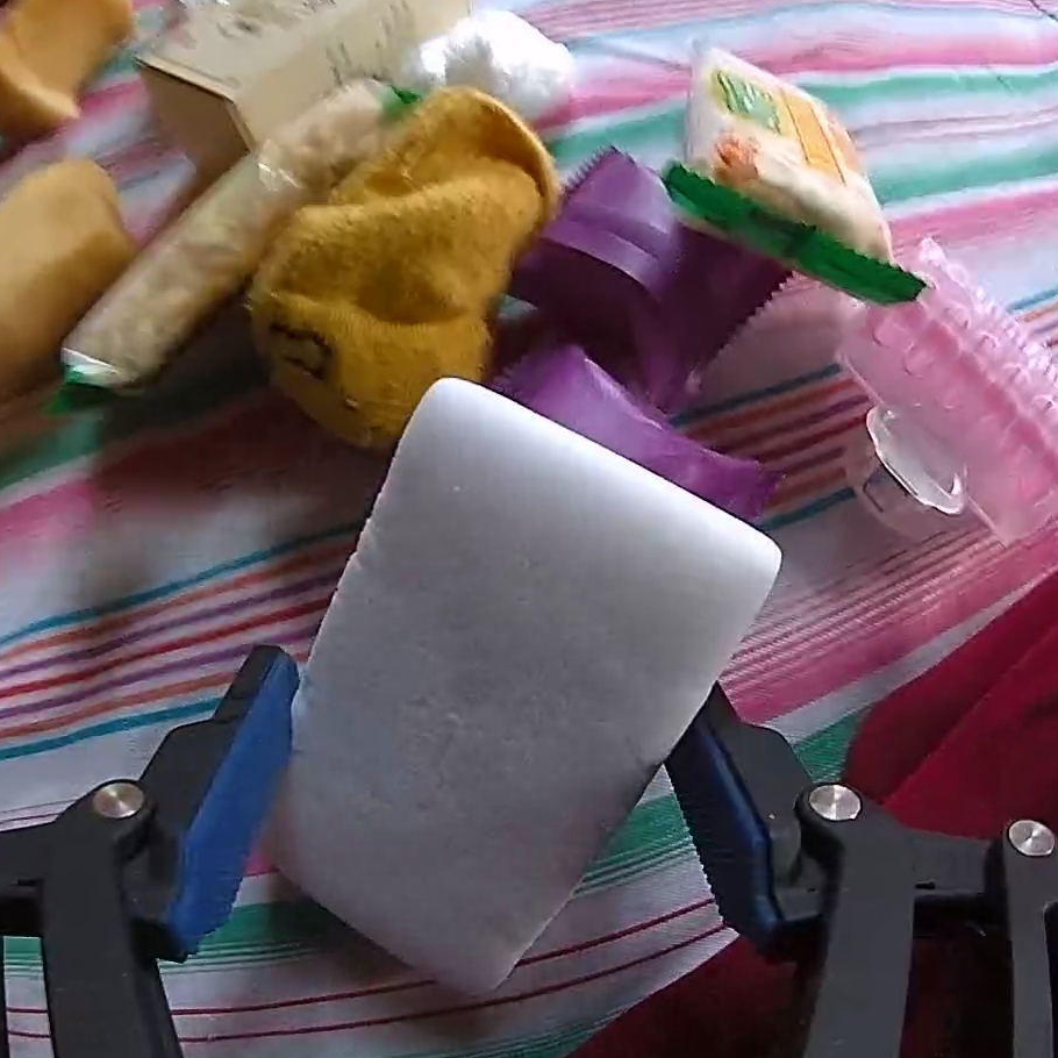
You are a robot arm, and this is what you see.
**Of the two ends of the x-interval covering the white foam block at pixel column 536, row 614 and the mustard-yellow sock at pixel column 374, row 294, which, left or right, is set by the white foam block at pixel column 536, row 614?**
right

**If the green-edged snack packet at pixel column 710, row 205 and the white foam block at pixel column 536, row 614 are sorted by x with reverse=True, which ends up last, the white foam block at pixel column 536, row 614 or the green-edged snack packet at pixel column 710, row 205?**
the white foam block

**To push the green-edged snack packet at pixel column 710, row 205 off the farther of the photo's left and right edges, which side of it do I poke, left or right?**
right

